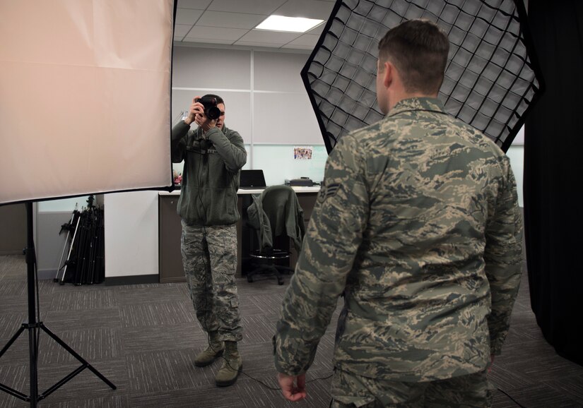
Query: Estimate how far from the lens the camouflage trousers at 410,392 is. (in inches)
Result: 99.5 inches.
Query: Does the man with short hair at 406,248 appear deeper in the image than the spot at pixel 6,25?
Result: No.
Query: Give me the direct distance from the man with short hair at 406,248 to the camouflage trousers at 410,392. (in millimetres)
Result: 435 millimetres.
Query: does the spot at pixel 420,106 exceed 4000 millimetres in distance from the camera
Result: No.
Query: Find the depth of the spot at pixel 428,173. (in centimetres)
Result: 250.1 centimetres.
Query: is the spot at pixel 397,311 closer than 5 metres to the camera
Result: Yes.
